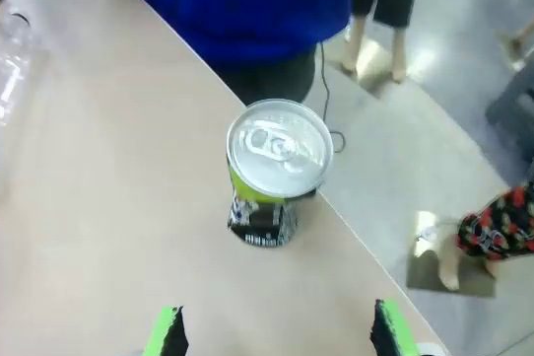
Width-wise, the can @ (279, 145) comes in at 0.044 meters.
